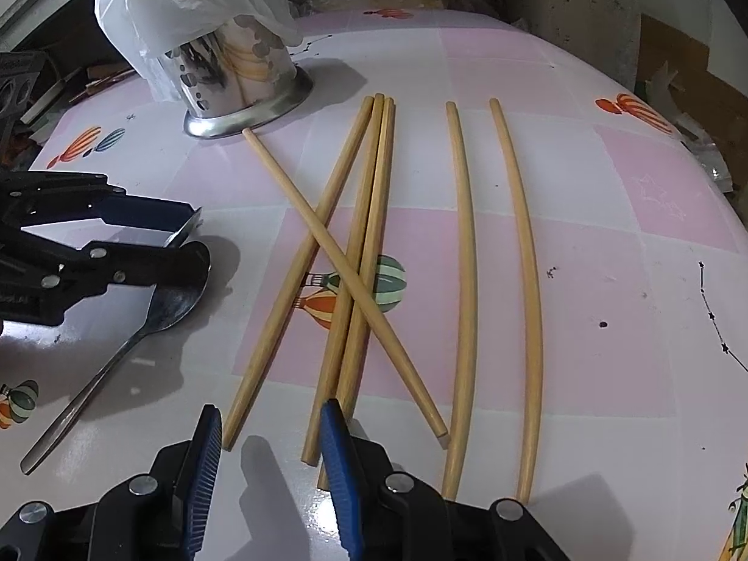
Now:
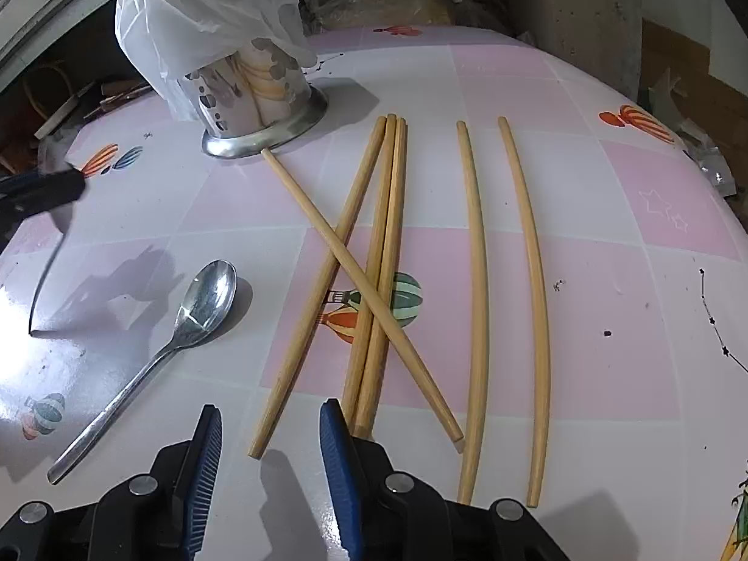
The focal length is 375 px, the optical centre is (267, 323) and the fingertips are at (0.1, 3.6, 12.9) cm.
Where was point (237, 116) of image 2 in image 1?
[219, 95]
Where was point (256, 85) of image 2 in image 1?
[240, 66]
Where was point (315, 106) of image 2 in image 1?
[300, 87]
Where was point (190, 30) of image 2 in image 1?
[170, 7]
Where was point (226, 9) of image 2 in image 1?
out of view
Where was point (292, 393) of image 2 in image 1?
[265, 381]
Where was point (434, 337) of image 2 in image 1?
[417, 323]
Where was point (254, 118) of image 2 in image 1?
[237, 98]
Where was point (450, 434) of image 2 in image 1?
[434, 429]
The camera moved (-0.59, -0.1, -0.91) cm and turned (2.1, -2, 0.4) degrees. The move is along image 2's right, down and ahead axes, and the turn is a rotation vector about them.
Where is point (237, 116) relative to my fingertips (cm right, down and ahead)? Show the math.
Same point in image 1: (219, 95)
Lens distortion: too large to triangulate
Estimated depth ≈ 25.6 cm
Right of the camera ≈ -2.3 cm
Down from the camera ≈ -15.9 cm
Offset = (right, down, depth) - fingertips = (-2.3, -15.9, 25.6) - (0.1, 3.6, 12.9) = (-2.4, -19.5, 12.7) cm
Between the fingers? no
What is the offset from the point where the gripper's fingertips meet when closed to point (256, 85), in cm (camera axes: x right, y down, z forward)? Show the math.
Same point in image 1: (240, 66)
Lens distortion: too large to triangulate
Estimated depth ≈ 23.7 cm
Right of the camera ≈ -0.8 cm
Down from the camera ≈ -17.6 cm
Offset = (right, down, depth) - fingertips = (-0.8, -17.6, 23.7) - (0.1, 3.6, 12.9) = (-0.9, -21.2, 10.8) cm
Between the fingers? no
